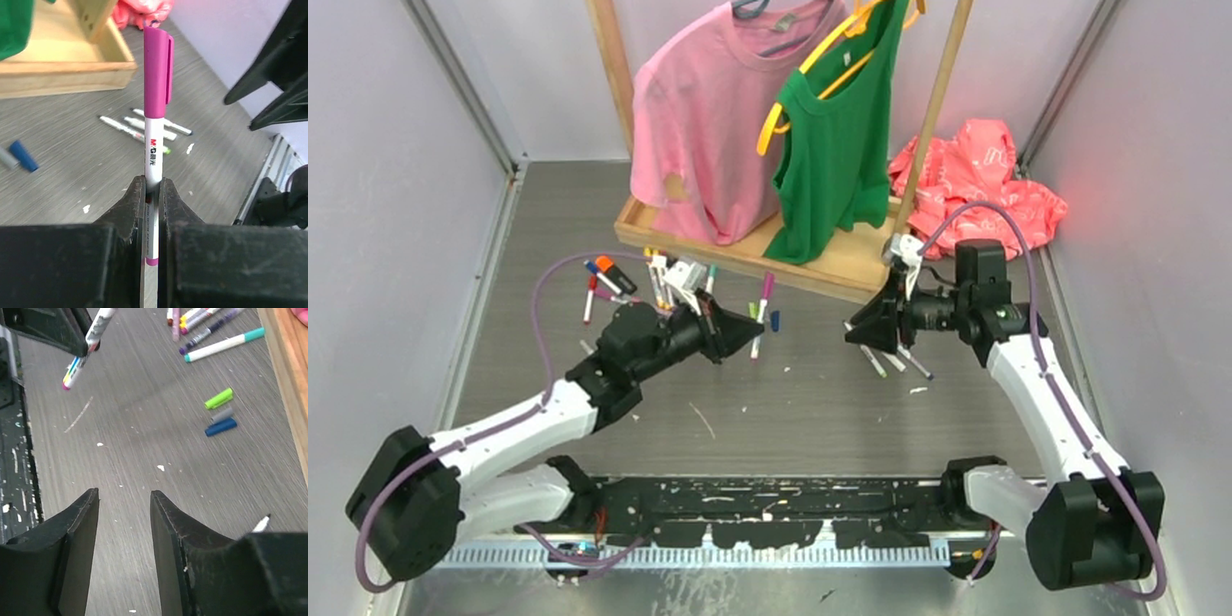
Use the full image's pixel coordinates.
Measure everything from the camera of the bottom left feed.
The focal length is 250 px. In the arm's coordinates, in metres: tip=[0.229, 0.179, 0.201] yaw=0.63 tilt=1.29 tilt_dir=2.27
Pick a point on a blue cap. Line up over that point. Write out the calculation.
Blue cap: at (221, 427)
Going straight down, the gripper lands at: (161, 537)
Gap right in the image ≈ 0.090 m
Gap up in the image ≈ 0.139 m
Image right, in the arm's axes = (cos(yaw), sin(yaw)) = (cos(0.63), sin(0.63)) = (0.808, 0.589)
Image up, in the arm's axes = (-sin(yaw), cos(yaw)) = (-0.589, 0.808)
Move = gap right × image right + gap up × image up = 0.090 × (0.808, 0.589) + 0.139 × (-0.589, 0.808) = (-0.009, 0.165) m
Goal = tip + move = (0.229, 0.179) + (-0.009, 0.165) = (0.220, 0.344) m
Length of the move = √((-0.009)² + 0.165²) = 0.165 m
Already lined up (within 0.02 m)? 0.165 ≥ 0.02, so no
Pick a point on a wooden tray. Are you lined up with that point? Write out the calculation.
Wooden tray: at (291, 404)
Going straight down, the gripper lands at: (161, 537)
Gap right in the image ≈ 0.175 m
Gap up in the image ≈ 0.151 m
Image right, in the arm's axes = (cos(yaw), sin(yaw)) = (cos(0.63), sin(0.63)) = (0.808, 0.589)
Image up, in the arm's axes = (-sin(yaw), cos(yaw)) = (-0.589, 0.808)
Move = gap right × image right + gap up × image up = 0.175 × (0.808, 0.589) + 0.151 × (-0.589, 0.808) = (0.052, 0.225) m
Goal = tip + move = (0.229, 0.179) + (0.052, 0.225) = (0.281, 0.404) m
Length of the move = √(0.052² + 0.225²) = 0.231 m
Lined up (within 0.02 m)? 0.231 ≥ 0.02, so no
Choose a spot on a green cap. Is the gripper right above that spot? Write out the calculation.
Green cap: at (219, 398)
Going straight down, the gripper lands at: (161, 537)
Gap right in the image ≈ 0.094 m
Gap up in the image ≈ 0.185 m
Image right, in the arm's axes = (cos(yaw), sin(yaw)) = (cos(0.63), sin(0.63)) = (0.808, 0.589)
Image up, in the arm's axes = (-sin(yaw), cos(yaw)) = (-0.589, 0.808)
Move = gap right × image right + gap up × image up = 0.094 × (0.808, 0.589) + 0.185 × (-0.589, 0.808) = (-0.033, 0.205) m
Goal = tip + move = (0.229, 0.179) + (-0.033, 0.205) = (0.196, 0.384) m
Length of the move = √((-0.033)² + 0.205²) = 0.208 m
Lined up (within 0.02 m)? 0.208 ≥ 0.02, so no
